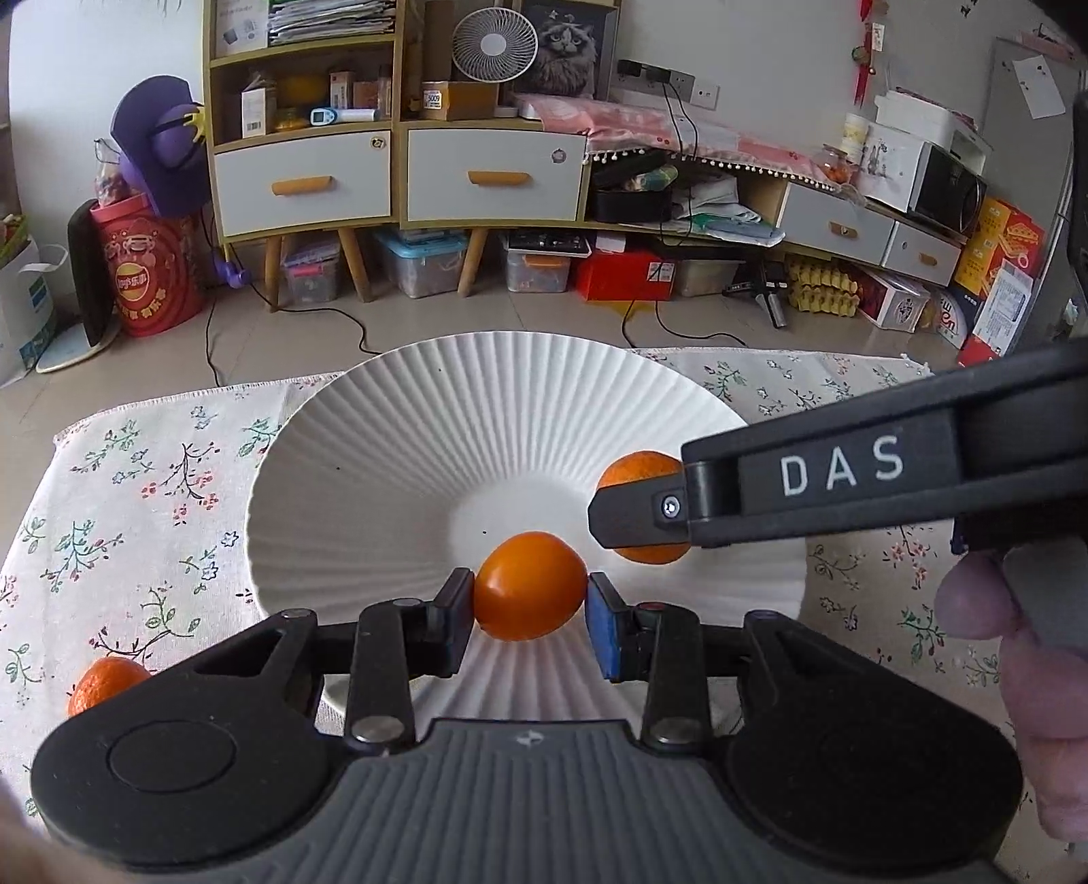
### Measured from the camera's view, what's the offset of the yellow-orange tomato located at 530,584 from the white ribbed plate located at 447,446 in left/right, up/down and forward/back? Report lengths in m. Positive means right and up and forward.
[0.04, -0.04, -0.09]

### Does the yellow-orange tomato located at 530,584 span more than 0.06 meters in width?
no

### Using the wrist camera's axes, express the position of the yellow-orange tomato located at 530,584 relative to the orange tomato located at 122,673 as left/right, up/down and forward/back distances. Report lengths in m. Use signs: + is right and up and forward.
[0.14, 0.04, 0.02]

